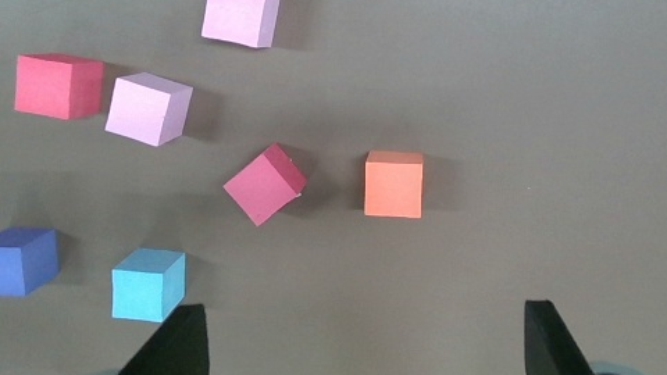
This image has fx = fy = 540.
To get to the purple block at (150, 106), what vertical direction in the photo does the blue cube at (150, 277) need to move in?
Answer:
Up.
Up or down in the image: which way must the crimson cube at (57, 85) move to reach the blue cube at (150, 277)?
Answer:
Down.
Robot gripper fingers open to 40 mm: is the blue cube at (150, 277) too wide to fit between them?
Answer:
Yes.
